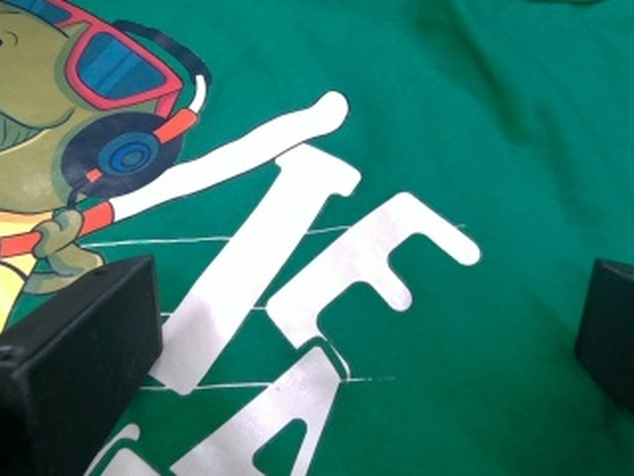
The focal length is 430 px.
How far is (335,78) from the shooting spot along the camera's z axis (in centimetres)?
13.0

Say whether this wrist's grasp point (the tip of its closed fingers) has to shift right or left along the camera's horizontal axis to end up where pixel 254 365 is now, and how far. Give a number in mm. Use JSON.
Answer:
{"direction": "left", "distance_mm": 24}

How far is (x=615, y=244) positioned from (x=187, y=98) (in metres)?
0.12

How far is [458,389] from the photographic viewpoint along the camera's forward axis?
0.09m

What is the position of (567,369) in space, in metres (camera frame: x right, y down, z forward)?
(0.054, 0.028, 0.092)

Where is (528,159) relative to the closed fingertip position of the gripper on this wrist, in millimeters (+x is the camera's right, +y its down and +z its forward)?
(46, -28, 3)

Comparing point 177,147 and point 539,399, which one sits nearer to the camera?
point 539,399

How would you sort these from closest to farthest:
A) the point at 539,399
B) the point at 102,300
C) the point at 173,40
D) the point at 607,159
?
the point at 102,300 < the point at 539,399 < the point at 607,159 < the point at 173,40

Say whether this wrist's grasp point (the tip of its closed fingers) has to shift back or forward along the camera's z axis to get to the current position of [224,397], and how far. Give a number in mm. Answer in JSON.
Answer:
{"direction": "back", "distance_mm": 22}

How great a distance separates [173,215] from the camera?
11.0 centimetres

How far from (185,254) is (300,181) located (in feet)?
0.11

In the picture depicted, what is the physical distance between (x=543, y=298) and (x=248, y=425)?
7.2cm

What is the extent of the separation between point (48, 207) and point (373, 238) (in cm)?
8.4

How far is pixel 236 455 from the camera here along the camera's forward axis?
0.09 m

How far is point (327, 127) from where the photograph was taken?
4.77 inches

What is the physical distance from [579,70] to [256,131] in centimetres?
9.8

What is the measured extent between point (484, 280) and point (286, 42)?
0.310 ft

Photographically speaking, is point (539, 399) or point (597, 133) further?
point (597, 133)

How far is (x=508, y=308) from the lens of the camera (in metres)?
0.10

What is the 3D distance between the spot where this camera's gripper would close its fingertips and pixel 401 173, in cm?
2.6

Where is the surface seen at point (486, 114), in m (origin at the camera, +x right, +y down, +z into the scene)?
(0.049, -0.036, 0.123)

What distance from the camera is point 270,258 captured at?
4.10 inches

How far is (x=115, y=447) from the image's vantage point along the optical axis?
2.98 inches

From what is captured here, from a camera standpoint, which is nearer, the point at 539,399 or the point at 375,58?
the point at 539,399

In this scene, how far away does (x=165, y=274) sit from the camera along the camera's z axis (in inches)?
4.05

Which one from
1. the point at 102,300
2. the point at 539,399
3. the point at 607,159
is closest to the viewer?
the point at 102,300

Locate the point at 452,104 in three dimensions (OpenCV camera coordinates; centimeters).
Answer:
(4.0, -3.9, 12.4)
